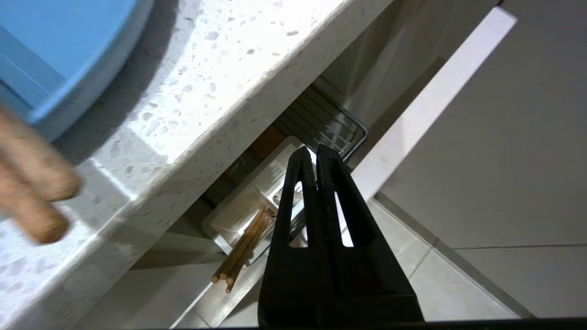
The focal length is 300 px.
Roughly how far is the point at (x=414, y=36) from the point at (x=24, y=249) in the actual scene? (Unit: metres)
0.41 m
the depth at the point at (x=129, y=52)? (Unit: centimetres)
12 cm
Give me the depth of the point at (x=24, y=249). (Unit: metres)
0.11 m
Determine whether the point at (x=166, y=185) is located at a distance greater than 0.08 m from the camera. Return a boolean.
true
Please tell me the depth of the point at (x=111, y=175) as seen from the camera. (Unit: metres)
0.12 m
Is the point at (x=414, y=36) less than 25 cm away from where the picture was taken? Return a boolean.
false
